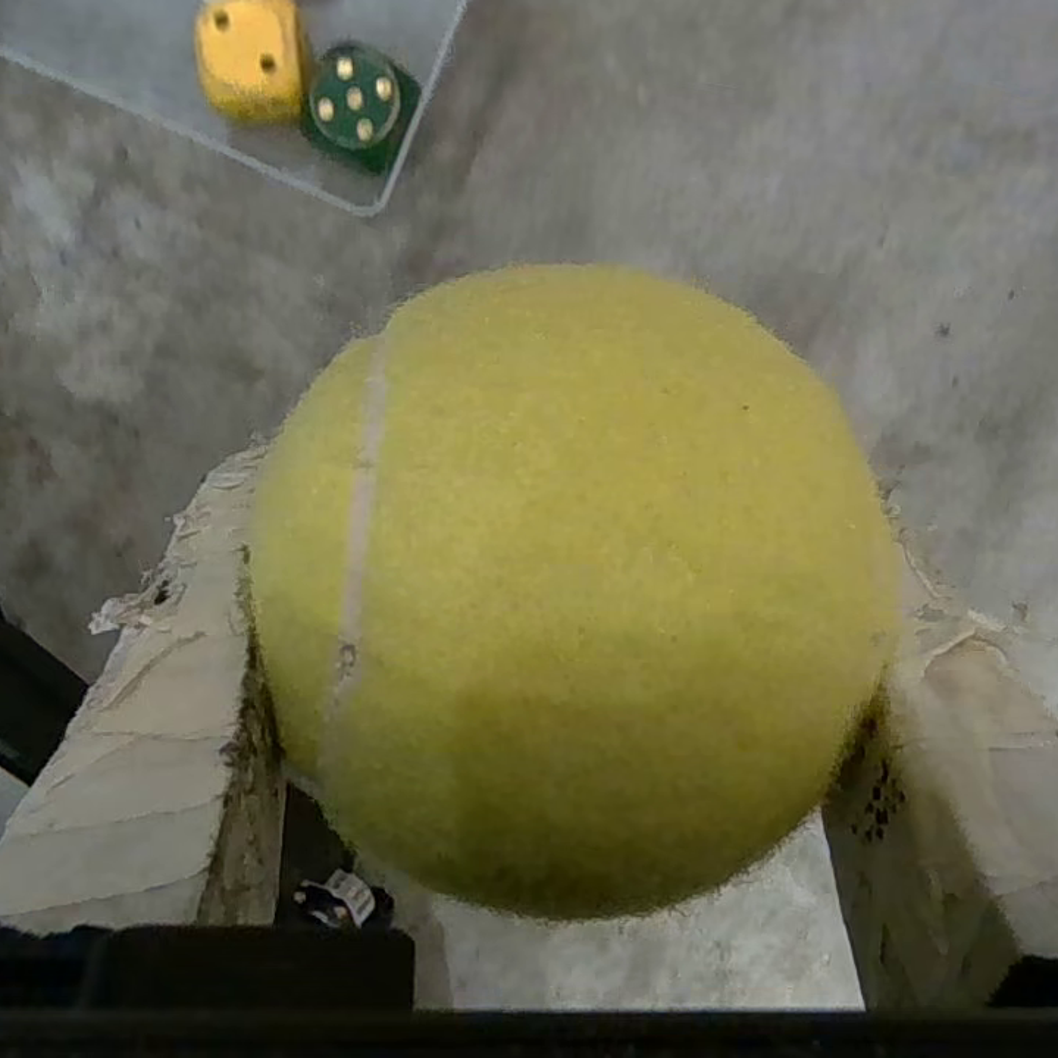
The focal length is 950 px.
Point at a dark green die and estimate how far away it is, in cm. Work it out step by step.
Pixel: (360, 100)
Edge pixels: (311, 85), (409, 125)
Span in the image = sqrt((409 - 311)^2 + (125 - 85)^2) = 106 px
Real span: about 5.2 cm
Depth = focal length * real span / span in the image = 950 * 5.2 / 106 = 46.6 cm
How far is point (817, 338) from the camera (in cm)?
53.0
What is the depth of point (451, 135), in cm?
51.8
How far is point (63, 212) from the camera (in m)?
0.533
